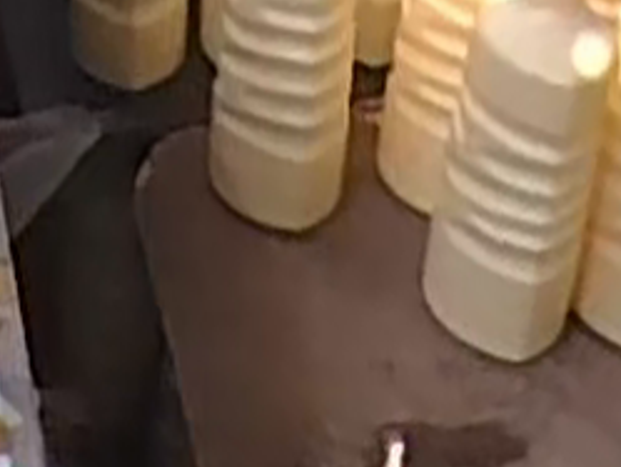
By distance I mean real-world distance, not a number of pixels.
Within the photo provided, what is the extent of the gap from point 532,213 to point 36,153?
0.251 m

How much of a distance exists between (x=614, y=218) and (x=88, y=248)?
0.369 metres

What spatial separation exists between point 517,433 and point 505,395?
3.7cm

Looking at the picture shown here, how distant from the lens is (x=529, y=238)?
979mm

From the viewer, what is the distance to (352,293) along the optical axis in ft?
3.484

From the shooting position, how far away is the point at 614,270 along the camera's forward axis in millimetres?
1014

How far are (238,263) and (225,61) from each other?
0.116 meters

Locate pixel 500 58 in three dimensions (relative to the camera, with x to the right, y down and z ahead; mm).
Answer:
(94, -87, 966)

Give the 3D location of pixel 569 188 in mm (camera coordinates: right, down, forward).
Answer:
(128, -23, 964)

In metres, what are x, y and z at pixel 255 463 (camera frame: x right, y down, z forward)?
(-0.027, 0.111, 0.930)

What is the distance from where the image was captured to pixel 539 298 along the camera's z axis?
1.010 metres

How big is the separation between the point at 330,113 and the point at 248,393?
19.7 cm

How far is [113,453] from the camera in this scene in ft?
3.671

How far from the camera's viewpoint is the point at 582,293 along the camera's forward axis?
1020 millimetres

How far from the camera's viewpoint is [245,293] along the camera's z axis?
1.058m

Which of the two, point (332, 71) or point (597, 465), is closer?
point (597, 465)

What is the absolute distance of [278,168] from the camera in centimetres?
109.9

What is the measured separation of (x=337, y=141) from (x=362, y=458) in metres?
0.224

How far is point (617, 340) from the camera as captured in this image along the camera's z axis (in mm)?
1043
